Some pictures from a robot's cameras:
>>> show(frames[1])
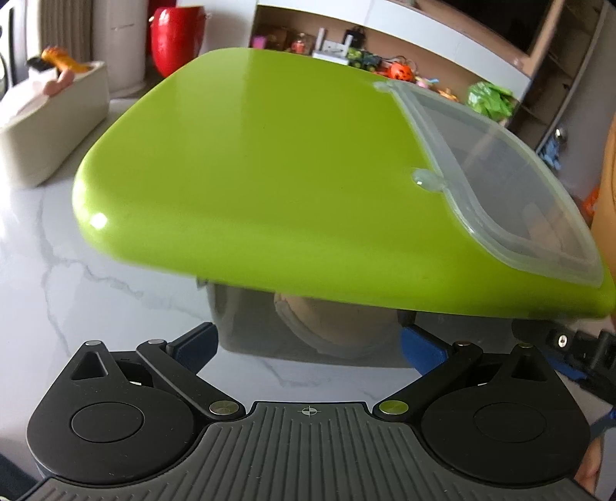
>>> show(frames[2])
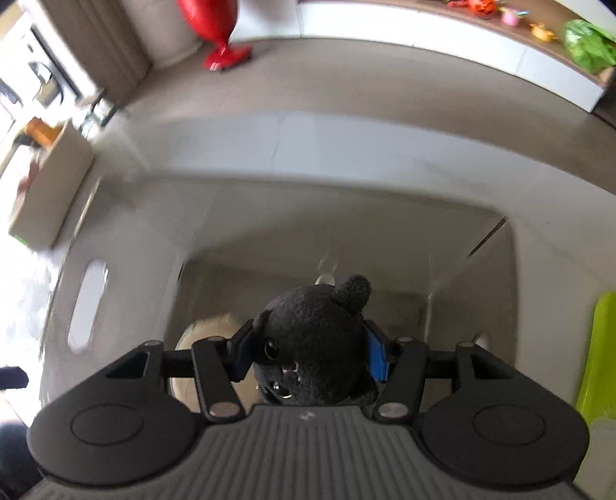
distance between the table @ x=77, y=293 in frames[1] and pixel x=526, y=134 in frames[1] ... 253 centimetres
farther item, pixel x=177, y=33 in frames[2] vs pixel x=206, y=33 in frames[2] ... pixel x=177, y=33 in frames[2]
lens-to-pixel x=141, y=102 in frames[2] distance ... 113 centimetres
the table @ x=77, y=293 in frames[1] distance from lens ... 19 centimetres
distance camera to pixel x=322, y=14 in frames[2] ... 103 centimetres
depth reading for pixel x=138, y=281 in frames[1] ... 22 centimetres
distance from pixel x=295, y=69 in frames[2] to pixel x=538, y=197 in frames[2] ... 112 centimetres
